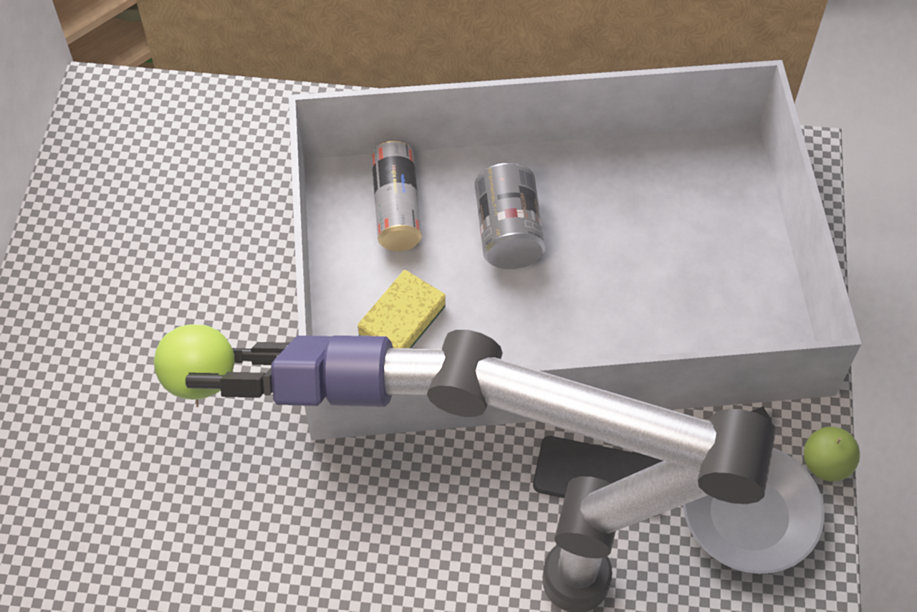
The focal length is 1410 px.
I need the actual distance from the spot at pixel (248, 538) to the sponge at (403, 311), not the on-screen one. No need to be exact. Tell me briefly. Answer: roughly 0.3 m
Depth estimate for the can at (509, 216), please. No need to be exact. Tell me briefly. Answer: About 1.7 m from the camera.
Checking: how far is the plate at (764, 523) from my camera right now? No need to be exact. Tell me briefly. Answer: The plate at (764, 523) sits about 1.5 m away.
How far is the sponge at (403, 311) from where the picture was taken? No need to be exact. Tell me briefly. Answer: Roughly 1.6 m from the viewpoint.
